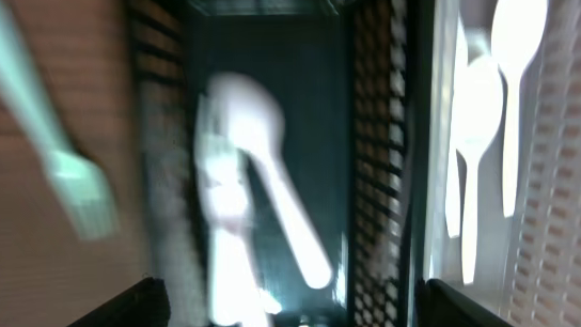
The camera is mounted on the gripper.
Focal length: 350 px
> How far is the white plastic spoon seen at (x=253, y=109) in front of your fingers, counting only the direction they point? (Unit: inches) Format: JSON
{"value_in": 5.6}
> What's the lateral misalignment of the white plastic spoon seen at (x=253, y=109) relative to the jaws? (Unit: inches) Format: JSON Count right as positive.
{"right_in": -0.8}
> Quick one: in the hand's frame, is the white plastic spoon seen at (x=253, y=109) up or down from the tool line, and how far? (Unit: inches) Format: JSON Positive means down.
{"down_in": -0.5}
